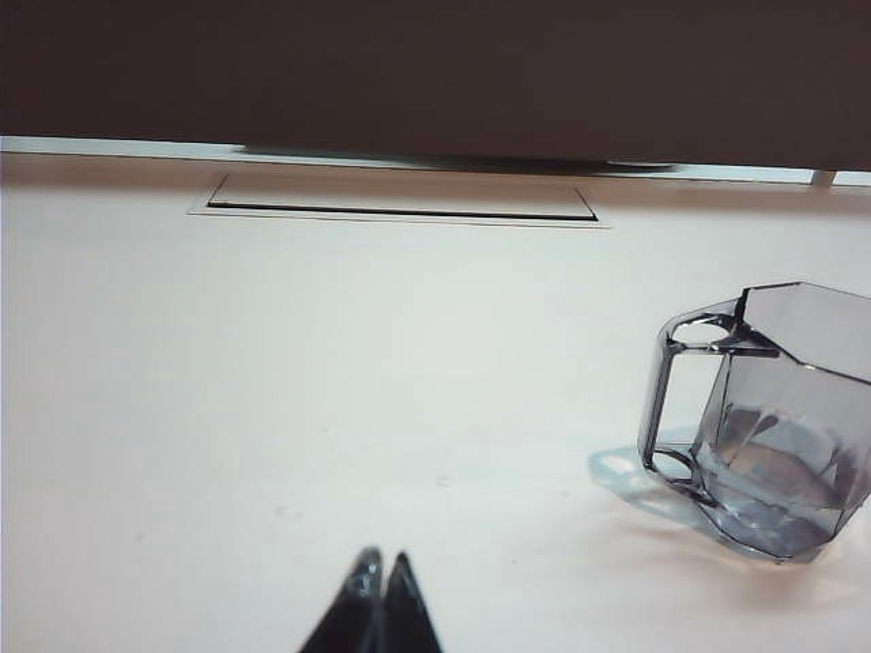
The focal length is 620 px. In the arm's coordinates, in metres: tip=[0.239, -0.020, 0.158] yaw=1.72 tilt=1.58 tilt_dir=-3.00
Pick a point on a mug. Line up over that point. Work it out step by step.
Mug: at (776, 461)
Going straight down, the gripper lands: below the picture
Gap right in the picture ~ 0.146 m
Gap up in the picture ~ 0.130 m
Picture right, in the arm's axes = (cos(yaw), sin(yaw)) = (cos(1.72), sin(1.72)) = (-0.149, 0.989)
Picture up, in the arm's axes = (-sin(yaw), cos(yaw)) = (-0.989, -0.149)
Move = gap right * picture right + gap up * picture up = 0.146 * (-0.149, 0.989) + 0.130 * (-0.989, -0.149) = (-0.150, 0.125) m
Target = tip + move = (0.239, -0.020) + (-0.150, 0.125) = (0.089, 0.105) m
Distance to move = sqrt((-0.150)**2 + 0.125**2) = 0.195 m
Already lined up (within 0.02 m)? 0.195 >= 0.02, so no
